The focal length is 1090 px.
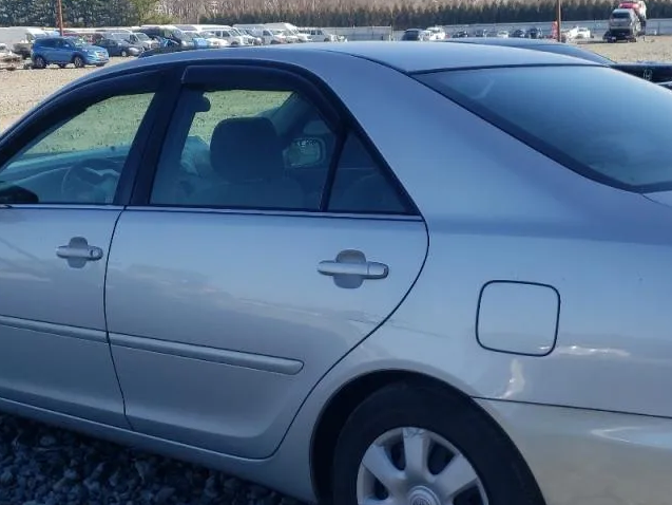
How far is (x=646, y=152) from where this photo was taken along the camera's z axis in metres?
3.10

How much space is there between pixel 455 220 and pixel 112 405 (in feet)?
5.03

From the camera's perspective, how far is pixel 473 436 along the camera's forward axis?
9.07 feet

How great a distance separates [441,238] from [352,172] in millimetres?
452

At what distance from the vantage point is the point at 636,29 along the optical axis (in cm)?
6715

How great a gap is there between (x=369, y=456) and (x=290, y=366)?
359 mm

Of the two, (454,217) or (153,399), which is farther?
(153,399)

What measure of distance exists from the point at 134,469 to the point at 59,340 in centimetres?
69

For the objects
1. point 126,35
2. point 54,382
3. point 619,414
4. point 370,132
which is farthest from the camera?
point 126,35

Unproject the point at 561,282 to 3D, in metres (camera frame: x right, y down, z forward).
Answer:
(0.55, 0.07, 2.61)

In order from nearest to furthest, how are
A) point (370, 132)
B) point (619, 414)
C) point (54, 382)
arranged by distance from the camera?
1. point (619, 414)
2. point (370, 132)
3. point (54, 382)

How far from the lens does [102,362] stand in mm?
3734

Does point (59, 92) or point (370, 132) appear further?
point (59, 92)

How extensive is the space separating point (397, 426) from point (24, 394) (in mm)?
1790

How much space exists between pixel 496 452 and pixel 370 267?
614mm

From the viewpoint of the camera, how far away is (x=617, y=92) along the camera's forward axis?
11.9 feet

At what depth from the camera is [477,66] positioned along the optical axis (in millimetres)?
3516

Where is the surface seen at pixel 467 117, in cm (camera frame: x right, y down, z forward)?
(37, -37, 306)

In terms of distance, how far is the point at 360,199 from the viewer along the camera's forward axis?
124 inches

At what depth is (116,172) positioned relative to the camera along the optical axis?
153 inches

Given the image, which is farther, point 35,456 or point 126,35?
point 126,35

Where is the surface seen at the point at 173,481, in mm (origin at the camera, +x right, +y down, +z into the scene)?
(-623, 875, 4138)

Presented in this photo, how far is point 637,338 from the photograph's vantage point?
2.48m
